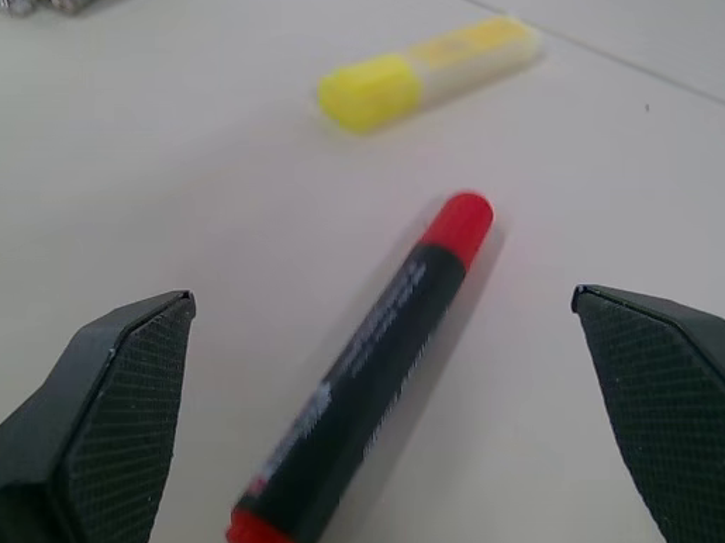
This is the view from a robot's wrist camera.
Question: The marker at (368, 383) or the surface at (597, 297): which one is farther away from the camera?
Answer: the marker at (368, 383)

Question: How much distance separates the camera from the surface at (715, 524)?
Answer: roughly 6.7 cm

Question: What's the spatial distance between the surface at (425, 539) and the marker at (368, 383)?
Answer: roughly 3.6 cm

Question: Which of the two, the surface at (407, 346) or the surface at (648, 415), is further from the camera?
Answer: the surface at (407, 346)

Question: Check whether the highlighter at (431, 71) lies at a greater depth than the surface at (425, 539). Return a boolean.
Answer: true

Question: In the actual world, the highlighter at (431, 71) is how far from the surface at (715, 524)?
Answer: roughly 19.5 cm

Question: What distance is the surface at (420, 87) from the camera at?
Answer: roughly 22.3 cm

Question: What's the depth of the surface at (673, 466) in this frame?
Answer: roughly 7.5 cm

